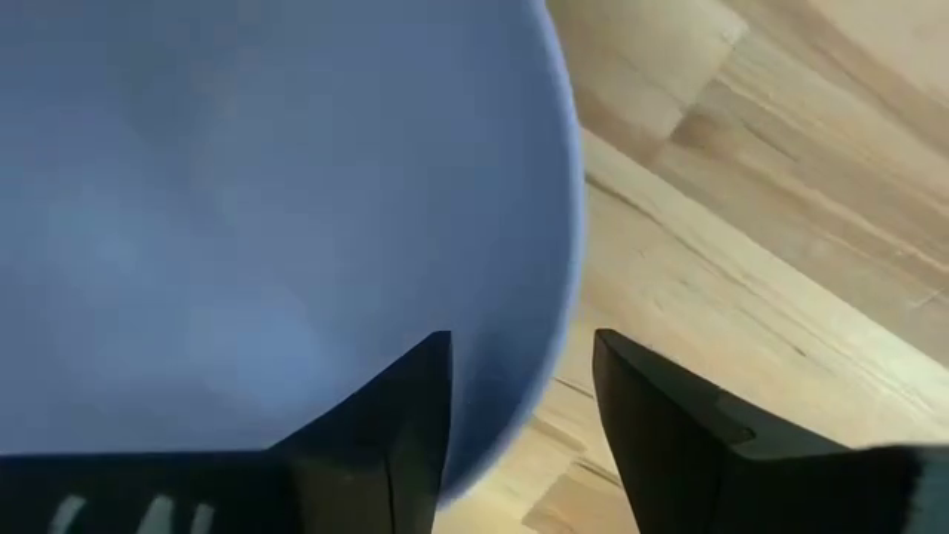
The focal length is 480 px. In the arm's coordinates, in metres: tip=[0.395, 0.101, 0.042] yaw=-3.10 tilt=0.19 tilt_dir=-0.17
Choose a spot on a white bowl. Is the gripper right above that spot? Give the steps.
White bowl: at (291, 183)
Spot straight below the gripper: (530, 346)
Error right in the image ≈ -0.082 m
Error up in the image ≈ 0.029 m
Image right, in the arm's axes = (cos(yaw), sin(yaw)) = (cos(-3.10), sin(-3.10)) = (-0.999, -0.042)
Image up, in the arm's axes = (-sin(yaw), cos(yaw)) = (0.042, -0.999)
Move = error right × image right + error up × image up = -0.082 × (-0.999, -0.042) + 0.029 × (0.042, -0.999) = (0.083, -0.026) m
Target = tip + move = (0.395, 0.101) + (0.083, -0.026) = (0.478, 0.075) m
Length of the move = √(0.083² + (-0.026)²) = 0.087 m
Lined up (within 0.02 m)? 0.087 ≥ 0.02, so no
